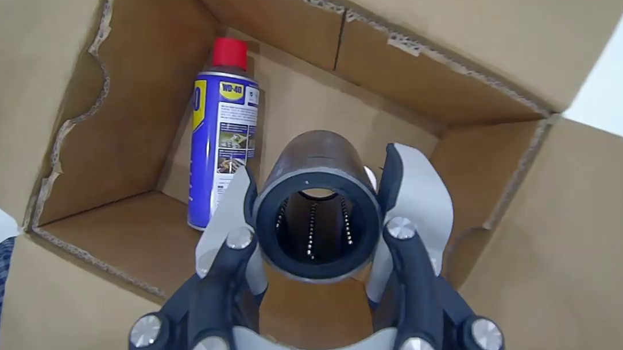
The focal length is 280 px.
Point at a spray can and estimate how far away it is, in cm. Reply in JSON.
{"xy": [224, 98], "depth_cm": 25.9}
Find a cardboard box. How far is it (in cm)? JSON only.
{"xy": [438, 15], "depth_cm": 16.4}
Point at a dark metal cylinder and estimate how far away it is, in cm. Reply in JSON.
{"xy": [316, 208], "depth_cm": 14.4}
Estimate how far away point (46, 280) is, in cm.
18.7
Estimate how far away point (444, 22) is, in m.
0.165
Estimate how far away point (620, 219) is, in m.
0.148
